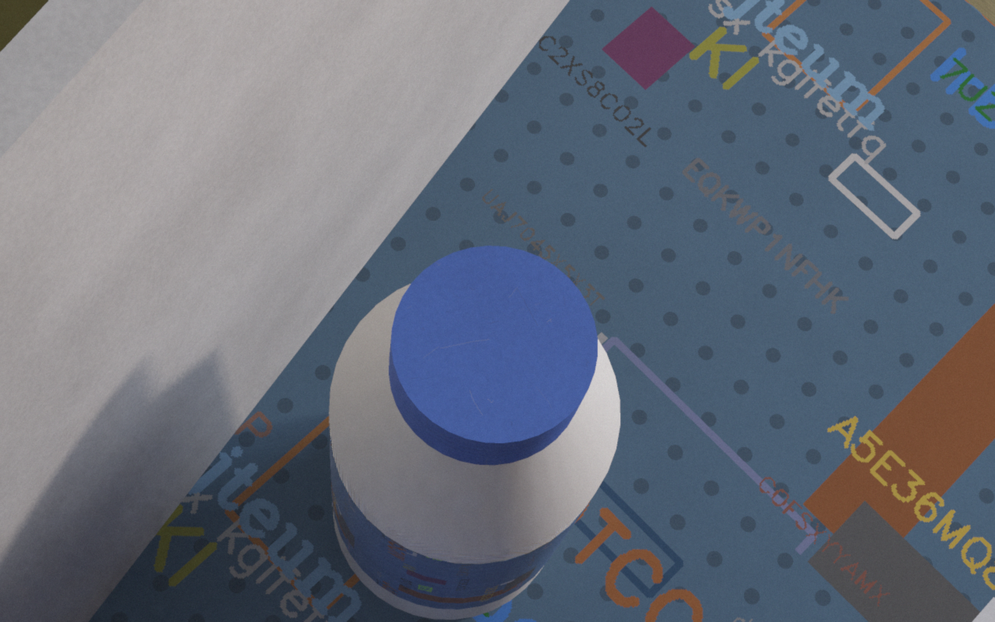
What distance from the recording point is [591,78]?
0.36m

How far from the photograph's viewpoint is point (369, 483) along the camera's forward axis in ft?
0.78

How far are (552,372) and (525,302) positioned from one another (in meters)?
0.01

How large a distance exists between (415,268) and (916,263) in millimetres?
116

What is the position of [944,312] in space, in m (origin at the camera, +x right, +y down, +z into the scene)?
(0.103, 0.000, 0.345)

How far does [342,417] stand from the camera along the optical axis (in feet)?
0.79

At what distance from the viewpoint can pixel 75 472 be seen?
0.24 meters

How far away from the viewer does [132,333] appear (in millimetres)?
223

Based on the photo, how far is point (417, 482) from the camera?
0.757 ft

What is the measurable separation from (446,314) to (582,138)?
14.3 cm

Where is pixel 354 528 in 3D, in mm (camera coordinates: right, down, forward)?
(-26, 39, 269)

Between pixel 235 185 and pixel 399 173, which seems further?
pixel 399 173

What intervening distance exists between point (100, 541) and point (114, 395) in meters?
0.05

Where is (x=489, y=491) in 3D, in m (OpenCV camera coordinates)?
(-0.001, 0.028, 0.229)

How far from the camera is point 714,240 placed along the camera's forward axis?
1.134ft

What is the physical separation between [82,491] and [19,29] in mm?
79

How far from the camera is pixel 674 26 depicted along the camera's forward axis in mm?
364

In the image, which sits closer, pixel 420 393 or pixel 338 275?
pixel 420 393

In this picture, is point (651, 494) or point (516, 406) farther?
point (651, 494)

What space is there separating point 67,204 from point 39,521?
0.08 meters

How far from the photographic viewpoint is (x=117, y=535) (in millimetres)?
284
